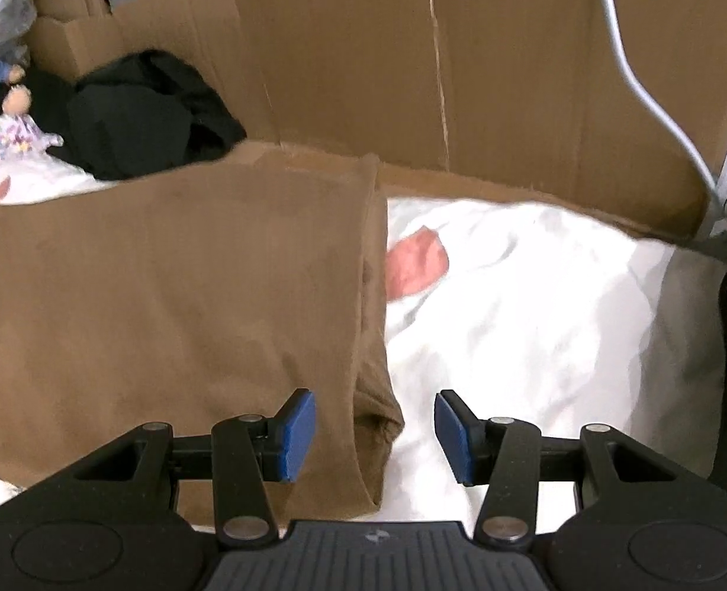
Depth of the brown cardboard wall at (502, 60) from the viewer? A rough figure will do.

29 cm

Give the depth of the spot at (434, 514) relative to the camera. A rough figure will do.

19 cm

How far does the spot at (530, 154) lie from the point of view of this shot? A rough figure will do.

34 cm

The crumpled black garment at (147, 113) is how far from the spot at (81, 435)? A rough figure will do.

39 cm

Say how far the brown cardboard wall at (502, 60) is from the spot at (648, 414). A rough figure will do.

26 cm

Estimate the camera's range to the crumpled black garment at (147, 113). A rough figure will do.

47 cm

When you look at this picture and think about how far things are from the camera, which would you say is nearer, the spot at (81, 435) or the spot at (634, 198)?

The spot at (81, 435)

